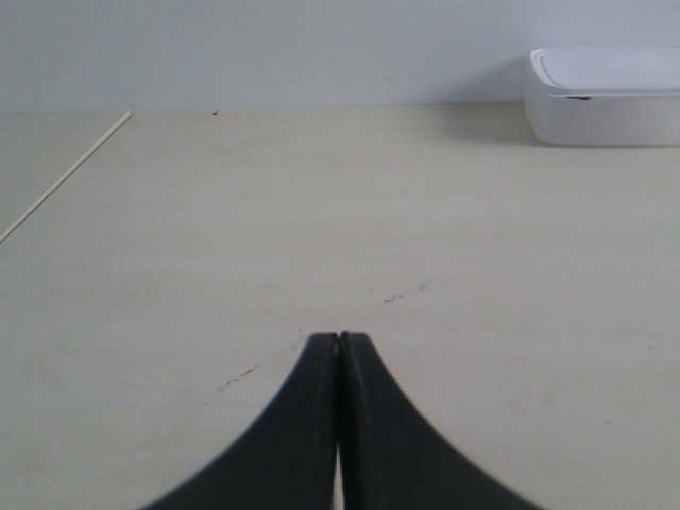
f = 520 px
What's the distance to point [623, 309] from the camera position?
Approximately 35.3 centimetres.
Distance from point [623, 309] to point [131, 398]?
Approximately 32.3 centimetres.
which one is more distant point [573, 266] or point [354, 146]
Point [354, 146].
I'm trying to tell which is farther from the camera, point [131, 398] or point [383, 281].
Point [383, 281].
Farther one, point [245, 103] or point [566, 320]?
Point [245, 103].
